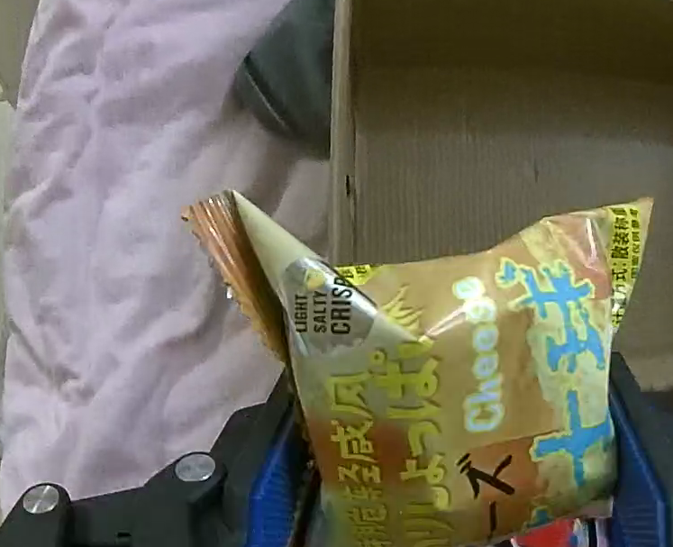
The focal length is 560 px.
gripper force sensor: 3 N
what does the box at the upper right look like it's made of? brown cardboard
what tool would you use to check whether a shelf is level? a spirit level
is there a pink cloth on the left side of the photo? yes, there is
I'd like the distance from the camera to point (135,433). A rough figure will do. That's 28 cm.
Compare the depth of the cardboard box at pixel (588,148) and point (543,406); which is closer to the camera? point (543,406)
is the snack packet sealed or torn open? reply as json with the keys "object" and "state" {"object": "snack packet", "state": "sealed"}
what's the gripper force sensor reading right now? 3 N
